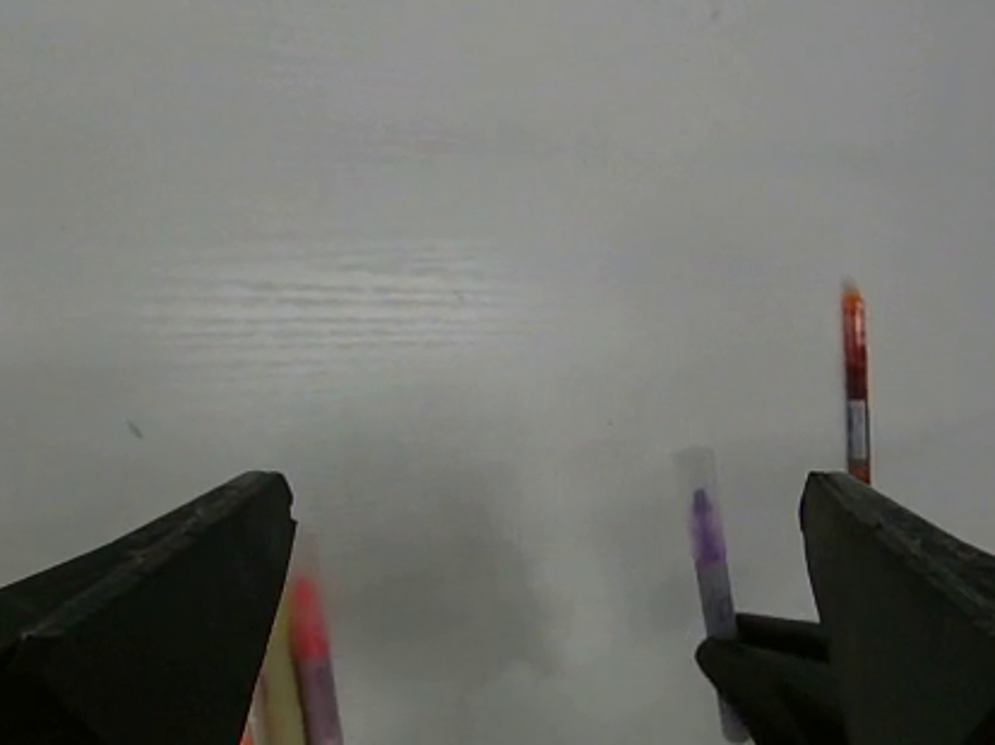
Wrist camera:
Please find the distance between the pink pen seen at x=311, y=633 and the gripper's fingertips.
19.0 centimetres
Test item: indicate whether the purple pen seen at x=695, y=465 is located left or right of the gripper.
right
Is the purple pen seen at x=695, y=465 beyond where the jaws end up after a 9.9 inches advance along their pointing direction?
no
